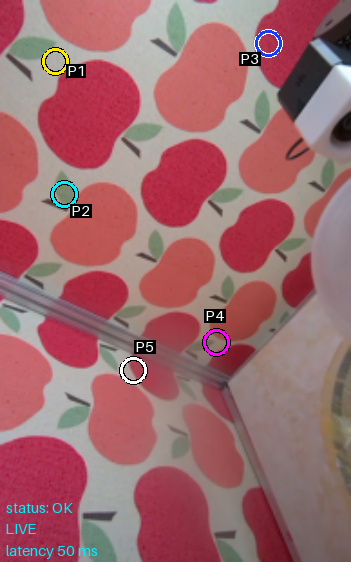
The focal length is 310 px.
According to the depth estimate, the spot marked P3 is 21.1 inches from the camera.
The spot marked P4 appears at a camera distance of 32.5 inches.
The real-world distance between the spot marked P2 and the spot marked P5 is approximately 15.8 inches.
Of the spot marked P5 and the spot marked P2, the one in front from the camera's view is the spot marked P2.
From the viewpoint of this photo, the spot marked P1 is 19.9 inches away.
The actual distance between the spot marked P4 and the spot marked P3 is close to 26.5 inches.
